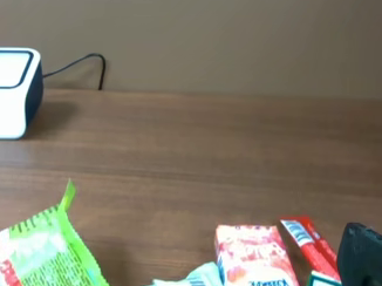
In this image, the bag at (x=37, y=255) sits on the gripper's left.
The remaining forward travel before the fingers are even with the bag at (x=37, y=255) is 4.4 in.
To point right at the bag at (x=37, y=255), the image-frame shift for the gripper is down.
